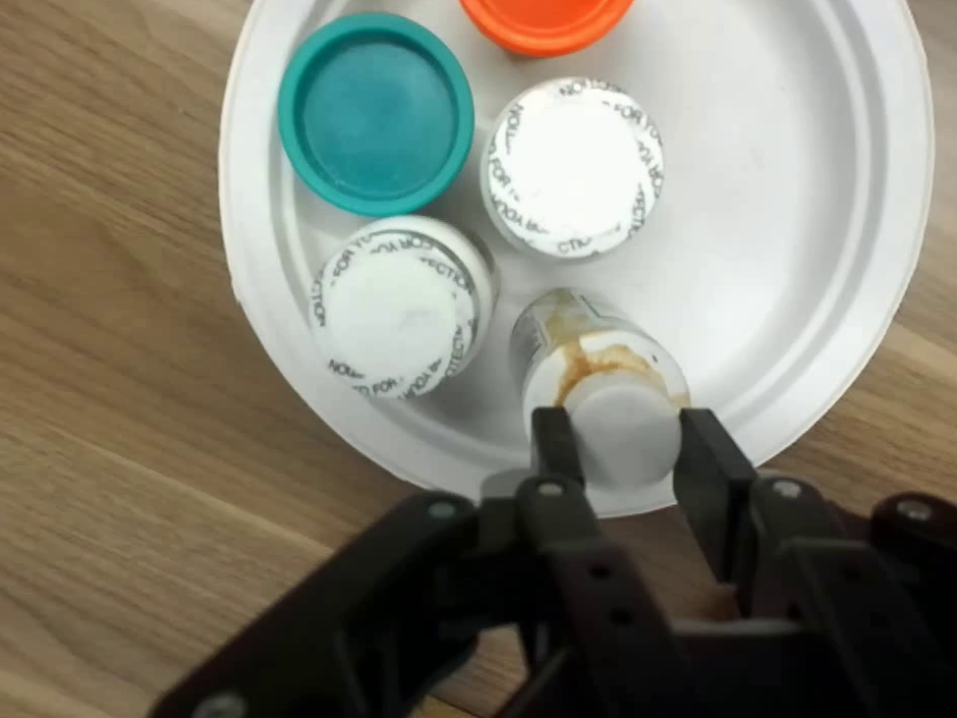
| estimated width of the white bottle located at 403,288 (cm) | 4.0 |
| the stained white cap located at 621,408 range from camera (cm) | 16.2 |
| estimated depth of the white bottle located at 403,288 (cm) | 17.2 |
